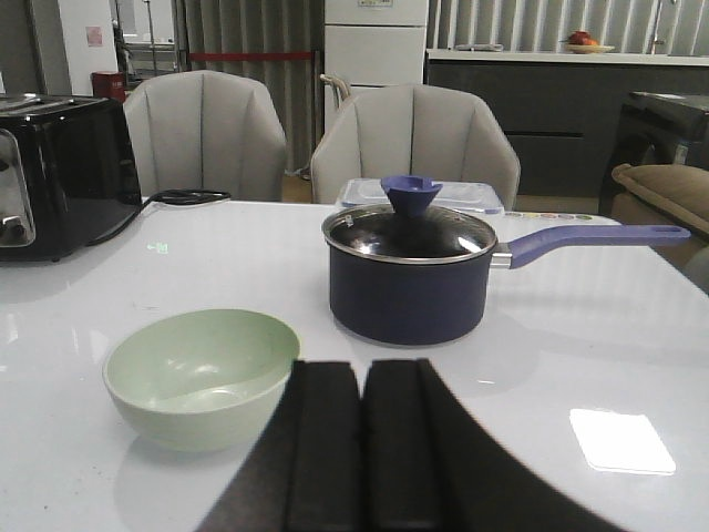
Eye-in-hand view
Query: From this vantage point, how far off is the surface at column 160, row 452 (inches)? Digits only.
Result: 14.8
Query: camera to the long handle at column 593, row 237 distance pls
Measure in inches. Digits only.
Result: 20.3
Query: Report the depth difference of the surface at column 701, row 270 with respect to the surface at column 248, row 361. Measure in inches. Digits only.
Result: 9.5
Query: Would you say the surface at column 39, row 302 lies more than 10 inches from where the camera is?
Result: Yes
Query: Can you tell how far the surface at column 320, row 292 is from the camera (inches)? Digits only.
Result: 24.3
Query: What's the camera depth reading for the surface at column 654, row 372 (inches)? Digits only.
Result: 18.8
